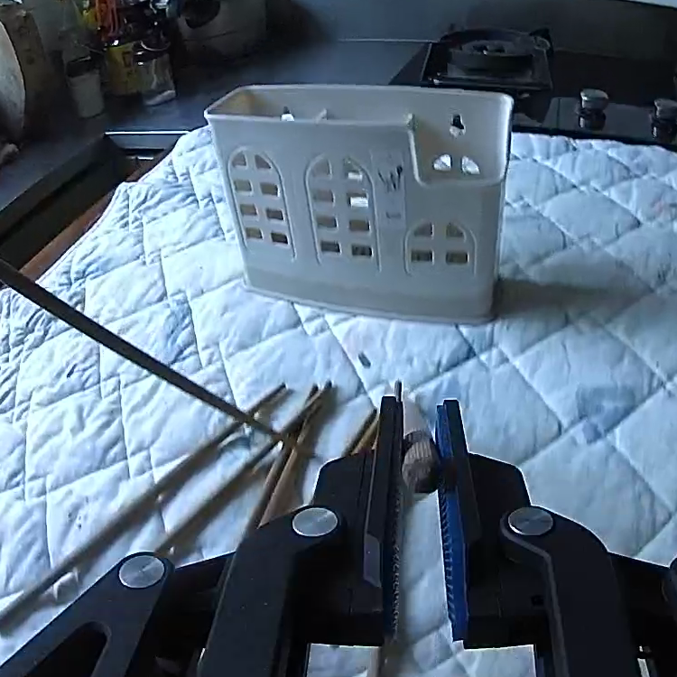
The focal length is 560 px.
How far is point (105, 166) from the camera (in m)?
0.815
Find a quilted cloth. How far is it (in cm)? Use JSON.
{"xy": [640, 384], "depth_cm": 32.5}
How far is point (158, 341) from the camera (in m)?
0.372
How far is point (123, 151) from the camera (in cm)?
81.2
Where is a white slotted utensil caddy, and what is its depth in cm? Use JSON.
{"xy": [369, 213], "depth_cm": 33.9}
